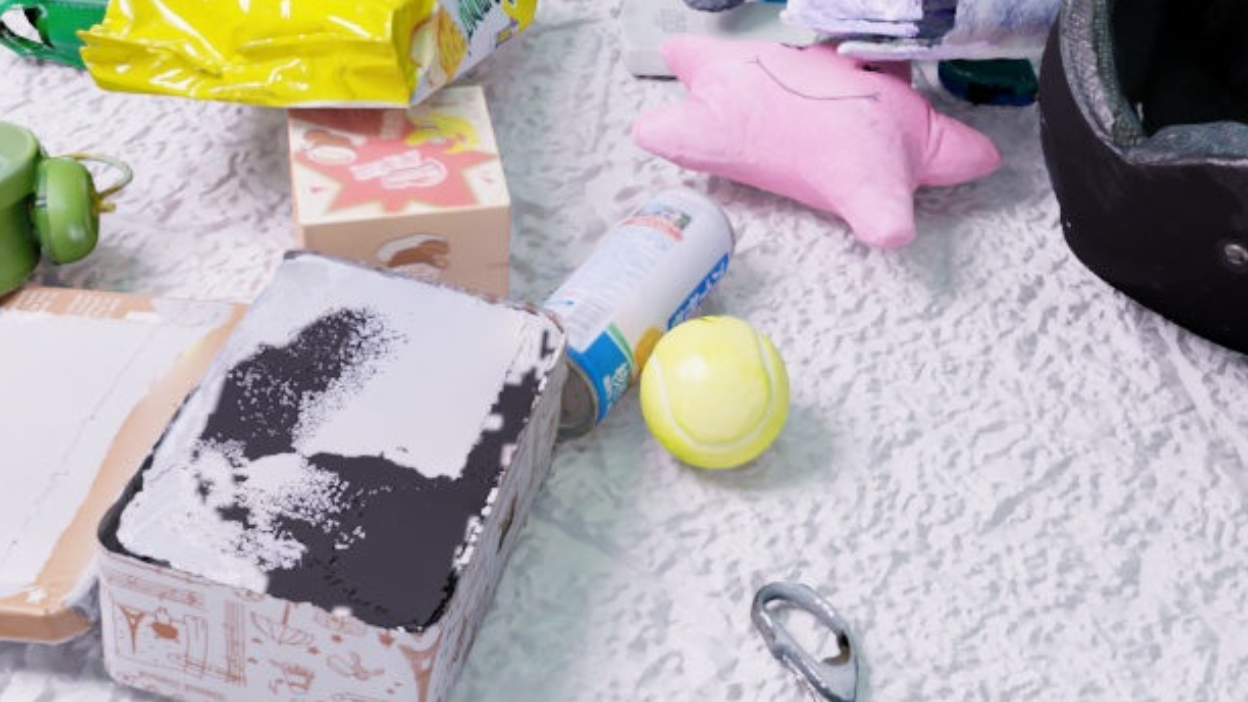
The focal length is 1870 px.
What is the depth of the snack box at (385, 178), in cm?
86.9
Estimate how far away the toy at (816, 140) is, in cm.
97.8
